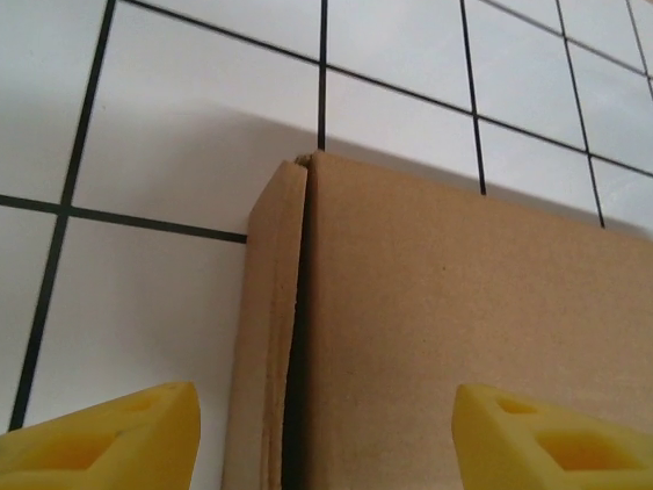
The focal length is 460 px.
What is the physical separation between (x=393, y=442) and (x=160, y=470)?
0.070 m

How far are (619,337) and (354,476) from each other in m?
0.129

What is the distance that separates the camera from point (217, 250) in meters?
0.181

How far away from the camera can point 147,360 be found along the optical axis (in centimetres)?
15.8

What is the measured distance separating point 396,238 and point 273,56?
12.4 cm

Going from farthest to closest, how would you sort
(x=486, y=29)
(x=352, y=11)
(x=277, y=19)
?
1. (x=486, y=29)
2. (x=352, y=11)
3. (x=277, y=19)

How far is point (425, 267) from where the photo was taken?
15.1 cm

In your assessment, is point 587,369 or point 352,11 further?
point 352,11

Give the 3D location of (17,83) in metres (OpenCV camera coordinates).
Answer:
(-0.114, -0.060, 0.166)

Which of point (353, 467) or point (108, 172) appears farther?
point (108, 172)

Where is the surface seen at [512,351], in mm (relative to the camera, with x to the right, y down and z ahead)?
(63, 36, 155)

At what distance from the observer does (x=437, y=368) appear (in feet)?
0.458

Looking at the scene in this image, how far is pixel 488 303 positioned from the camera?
0.158 metres

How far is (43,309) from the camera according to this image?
0.149 meters

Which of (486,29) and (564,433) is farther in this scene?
(486,29)

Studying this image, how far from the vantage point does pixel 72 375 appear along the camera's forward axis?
0.484ft

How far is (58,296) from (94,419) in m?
0.095

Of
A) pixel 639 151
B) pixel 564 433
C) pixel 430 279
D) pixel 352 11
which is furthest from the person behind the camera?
pixel 639 151

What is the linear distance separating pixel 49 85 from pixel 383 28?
0.176 m

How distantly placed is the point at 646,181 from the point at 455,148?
179 millimetres

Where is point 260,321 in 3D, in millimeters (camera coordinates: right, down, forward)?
(-20, 23, 138)

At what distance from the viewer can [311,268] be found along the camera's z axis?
13.5 cm

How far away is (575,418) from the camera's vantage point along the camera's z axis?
0.246ft
